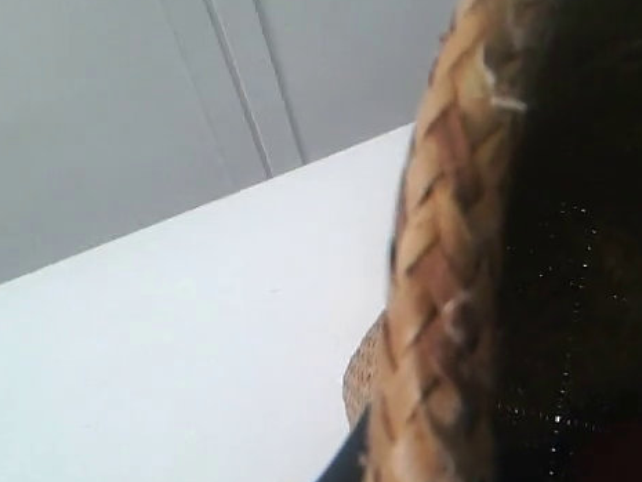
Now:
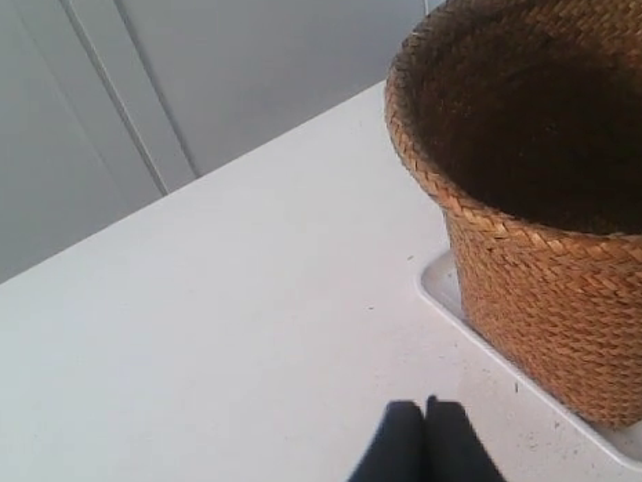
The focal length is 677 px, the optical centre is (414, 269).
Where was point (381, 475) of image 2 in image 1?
on the gripper
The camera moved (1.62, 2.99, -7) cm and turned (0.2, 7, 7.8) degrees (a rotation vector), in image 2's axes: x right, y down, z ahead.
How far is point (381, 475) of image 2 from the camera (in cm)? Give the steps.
Same point in image 1: it moves with the camera, so can't triangulate
Depth: about 8.9 cm
